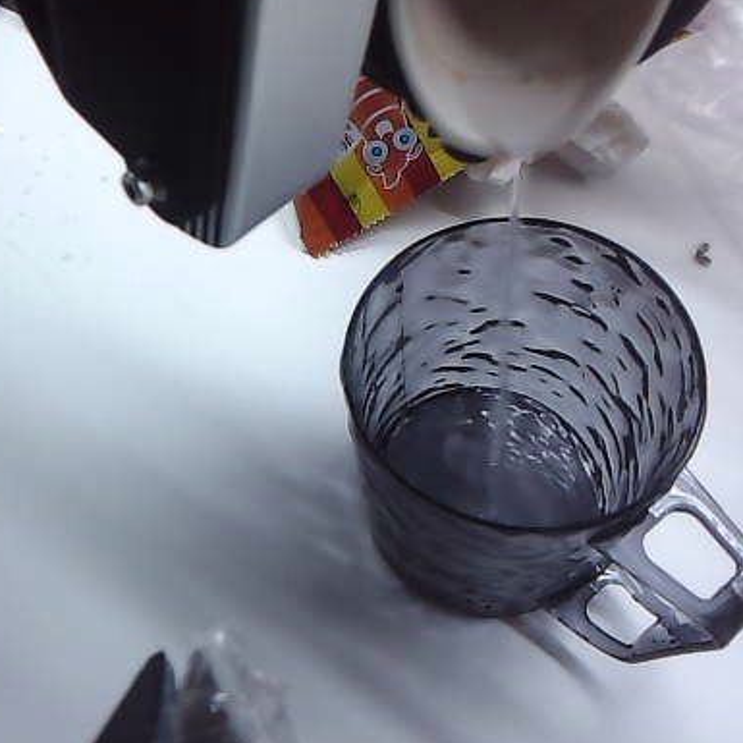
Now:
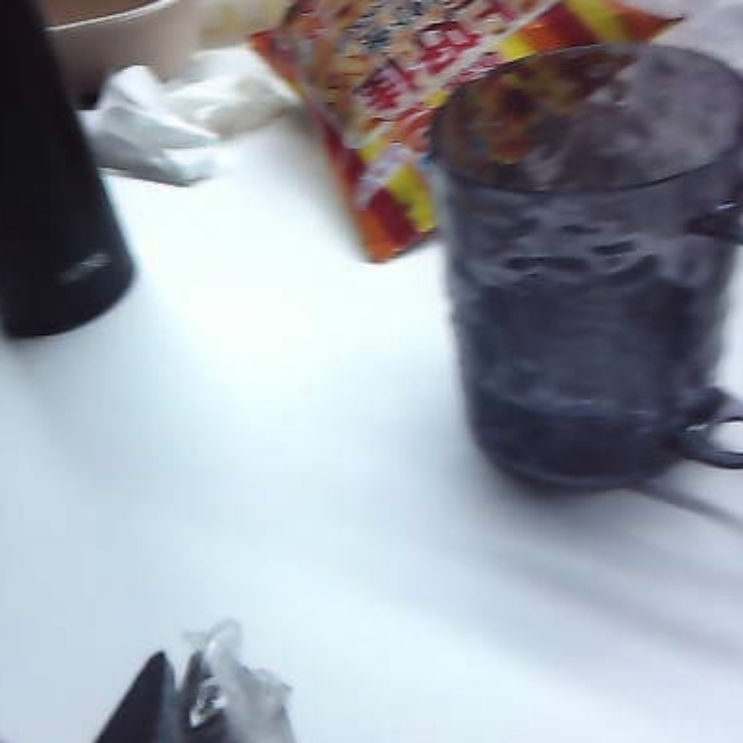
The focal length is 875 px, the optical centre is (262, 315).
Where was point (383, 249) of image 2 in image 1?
[318, 242]
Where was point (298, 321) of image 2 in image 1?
[222, 325]
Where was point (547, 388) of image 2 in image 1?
[440, 570]
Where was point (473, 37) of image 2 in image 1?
hidden
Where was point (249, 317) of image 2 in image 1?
[173, 308]
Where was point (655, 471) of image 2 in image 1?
[529, 611]
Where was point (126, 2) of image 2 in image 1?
out of view
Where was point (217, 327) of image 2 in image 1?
[137, 315]
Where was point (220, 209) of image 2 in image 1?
hidden
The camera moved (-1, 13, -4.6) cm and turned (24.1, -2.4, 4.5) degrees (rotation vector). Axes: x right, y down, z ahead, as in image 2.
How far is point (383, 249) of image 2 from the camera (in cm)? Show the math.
Match in image 1: (318, 242)
Lens distortion: small
Corrected for the turn = (318, 242) rotated by (-24.1, 2.4, -4.5) degrees = (369, 616)
Shift in y = 616 - 249 = 367 px
Pixels from centre = 616 - 315 = 301 px
Depth = (focal length × move down - pixels from centre × move ahead) / shift = (875 × 13 - 301 × (-4.6)) / 367 = (11375 - (-1384.6)) / 367 = 12759.6 / 367 = 34.8 cm
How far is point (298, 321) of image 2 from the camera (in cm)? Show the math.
Match in image 1: (222, 325)
Lens distortion: small
Corrected for the turn = (222, 325) rotated by (-24.1, 2.4, -4.5) degrees = (274, 720)
Shift in y = 720 - 321 = 399 px
Pixels from centre = 720 - 315 = 405 px
Depth = (focal length × move down - pixels from centre × move ahead) / shift = (875 × 13 - 405 × (-4.6)) / 399 = (11375 - (-1863)) / 399 = 13238 / 399 = 33.2 cm
